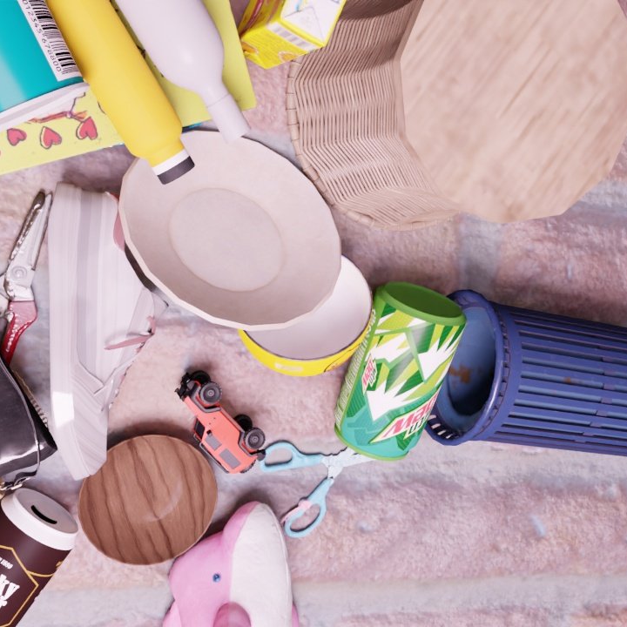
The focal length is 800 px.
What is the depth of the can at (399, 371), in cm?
71.3
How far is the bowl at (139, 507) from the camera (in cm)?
70.4
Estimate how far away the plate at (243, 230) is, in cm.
64.9
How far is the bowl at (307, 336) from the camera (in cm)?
68.9
